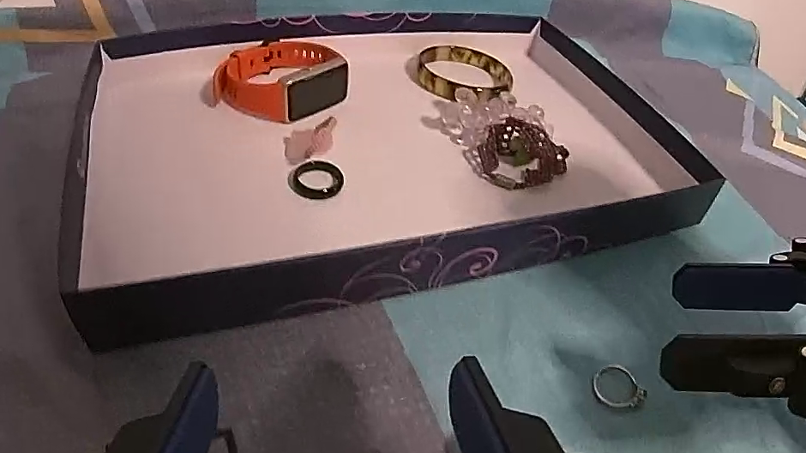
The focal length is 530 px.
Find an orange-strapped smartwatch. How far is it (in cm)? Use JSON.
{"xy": [315, 87], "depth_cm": 25.6}
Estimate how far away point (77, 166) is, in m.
0.191
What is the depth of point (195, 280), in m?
0.153
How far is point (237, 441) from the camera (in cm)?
14.8
